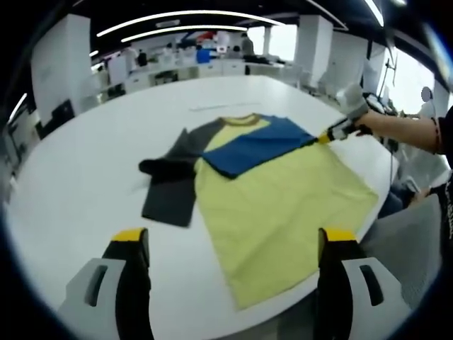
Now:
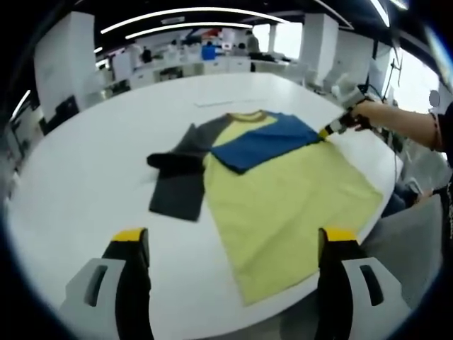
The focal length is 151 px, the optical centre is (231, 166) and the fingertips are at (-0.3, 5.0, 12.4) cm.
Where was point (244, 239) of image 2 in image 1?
[236, 244]
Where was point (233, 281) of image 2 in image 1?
[226, 286]
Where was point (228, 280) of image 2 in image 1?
[221, 284]
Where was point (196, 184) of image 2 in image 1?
[187, 190]
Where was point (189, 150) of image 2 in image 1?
[180, 155]
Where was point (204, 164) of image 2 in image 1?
[196, 169]
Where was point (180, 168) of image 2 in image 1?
[172, 174]
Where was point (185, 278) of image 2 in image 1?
[177, 282]
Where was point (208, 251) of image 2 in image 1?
[200, 255]
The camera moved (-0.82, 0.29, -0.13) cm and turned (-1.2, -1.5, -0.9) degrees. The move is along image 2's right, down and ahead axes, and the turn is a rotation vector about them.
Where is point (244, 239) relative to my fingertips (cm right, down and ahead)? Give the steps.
Match in image 1: (236, 244)
Lens distortion: small
Without the rotation = (236, 244) rotated by (1.2, 1.5, 0.9) degrees = (239, 240)
Shift in x = 239 - 244 = -5 px, too small to triangulate
Estimated depth ≈ 18.9 cm
Right of the camera ≈ 1.7 cm
Down from the camera ≈ 9.9 cm
Offset = (right, down, depth) - fingertips = (1.7, 9.9, 18.9) - (-0.3, 5.0, 12.4) = (2.0, 4.9, 6.5) cm
Would closing now pinch that exact spot? no
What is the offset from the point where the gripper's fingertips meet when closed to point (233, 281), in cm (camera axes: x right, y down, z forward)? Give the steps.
Match in image 1: (226, 286)
Lens distortion: too large to triangulate
Estimated depth ≈ 14.6 cm
Right of the camera ≈ 0.2 cm
Down from the camera ≈ 14.1 cm
Offset = (right, down, depth) - fingertips = (0.2, 14.1, 14.6) - (-0.3, 5.0, 12.4) = (0.5, 9.1, 2.2) cm
Would closing now pinch that exact spot? no
